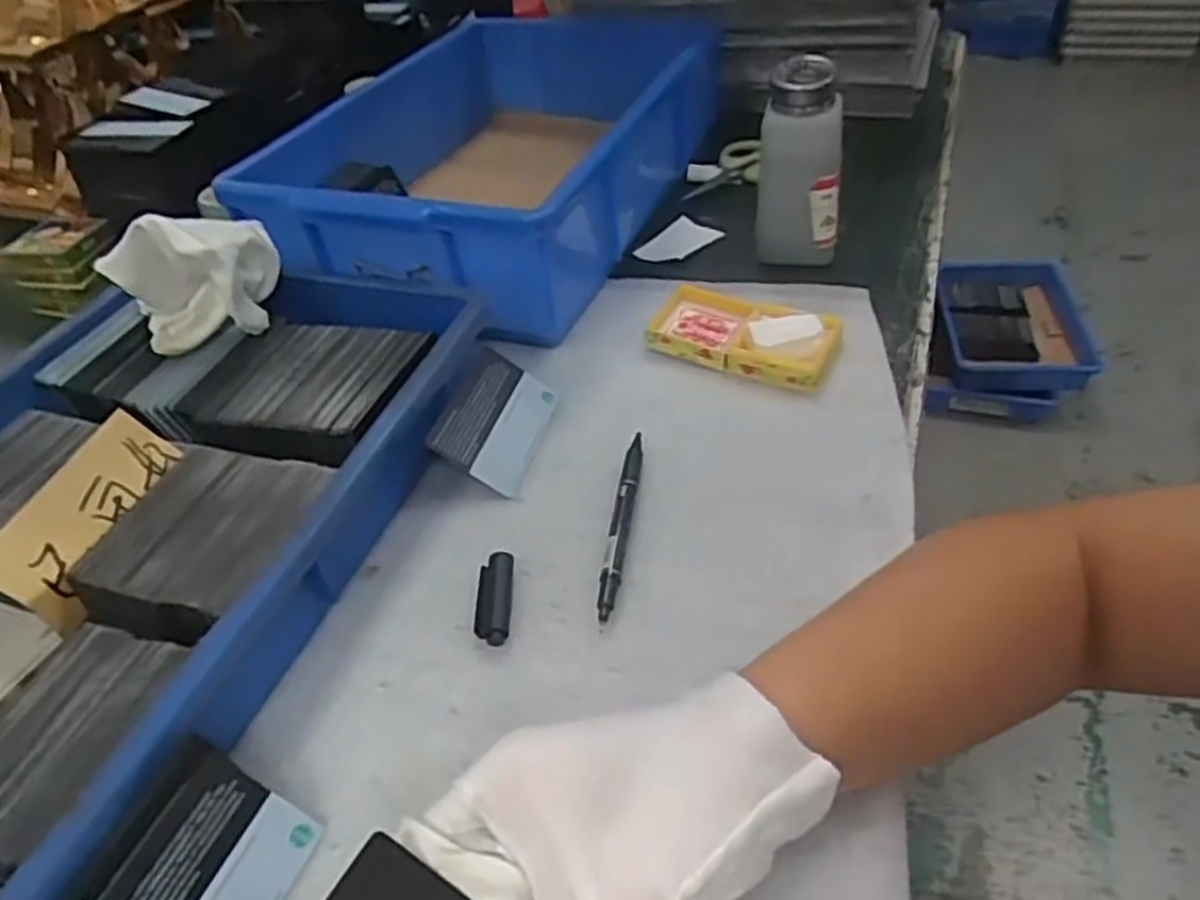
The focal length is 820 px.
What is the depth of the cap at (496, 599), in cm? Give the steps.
Edges: (499, 551), (489, 645)
Real span parallel to the image plane ~ 4.3 cm
Span in pixels = sqrt((499 - 489)**2 + (645 - 551)**2) = 95 px
Distance from the camera = focal length * real span / span in pixels = 820 * 4.3 / 95 = 37.1 cm
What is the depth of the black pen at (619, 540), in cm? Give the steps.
Edges: (638, 431), (602, 626)
Real span parallel to the image plane ~ 9.9 cm
Span in pixels = sqrt((638 - 602)**2 + (626 - 431)**2) = 198 px
Distance from the camera = focal length * real span / span in pixels = 820 * 9.9 / 198 = 41.0 cm
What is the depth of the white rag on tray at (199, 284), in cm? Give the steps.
Edges: (94, 268), (280, 268)
Real span parallel to the image plane ~ 10.5 cm
Span in pixels = 280 - 94 = 186 px
Distance from the camera = focal length * real span / span in pixels = 820 * 10.5 / 186 = 46.3 cm
